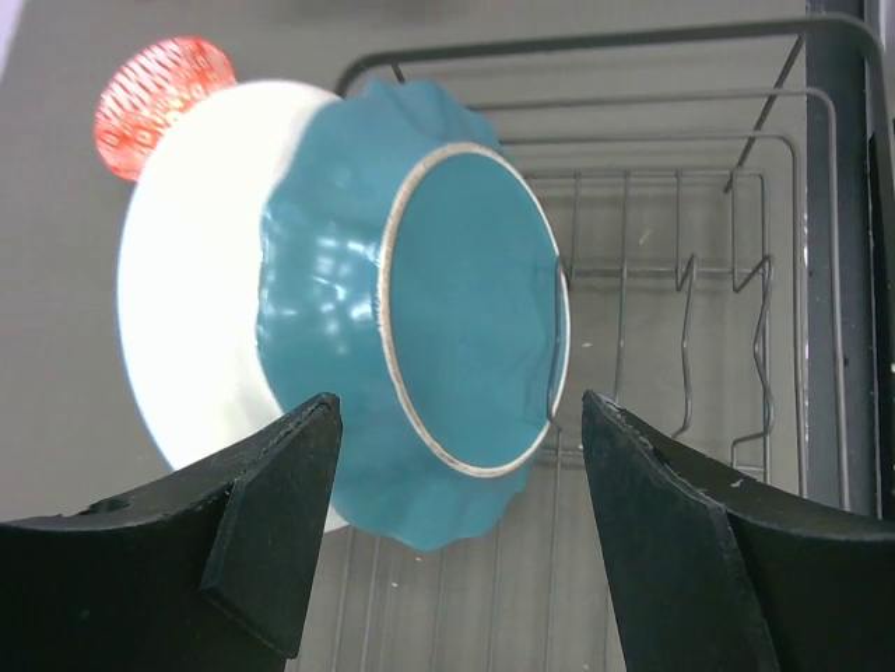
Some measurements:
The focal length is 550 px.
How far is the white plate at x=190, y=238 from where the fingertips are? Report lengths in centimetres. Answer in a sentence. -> The gap from the gripper tips to the white plate at x=190, y=238 is around 11.3 centimetres.
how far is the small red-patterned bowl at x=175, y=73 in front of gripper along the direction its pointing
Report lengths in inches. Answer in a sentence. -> Along the tool axis, the small red-patterned bowl at x=175, y=73 sits beyond the tool tip by 13.6 inches.
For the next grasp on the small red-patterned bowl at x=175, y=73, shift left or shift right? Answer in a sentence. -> Horizontally, the small red-patterned bowl at x=175, y=73 is offset from the gripper to the left.
